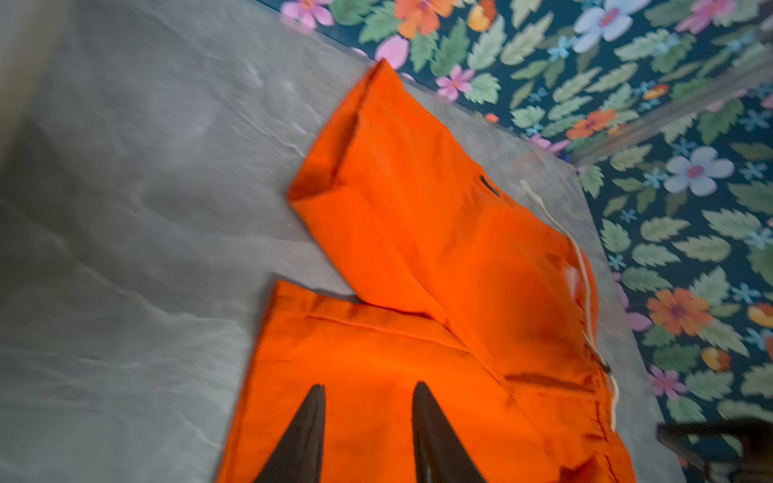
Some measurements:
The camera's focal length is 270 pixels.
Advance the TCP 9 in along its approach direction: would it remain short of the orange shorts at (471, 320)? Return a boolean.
False
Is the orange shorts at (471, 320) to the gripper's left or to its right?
Right
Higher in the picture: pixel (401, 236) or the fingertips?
Pixel (401, 236)
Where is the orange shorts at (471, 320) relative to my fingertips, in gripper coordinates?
Right by 4.5 in, then down by 4.6 in, then forward by 6.6 in
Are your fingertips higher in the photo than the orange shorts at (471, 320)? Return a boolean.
False
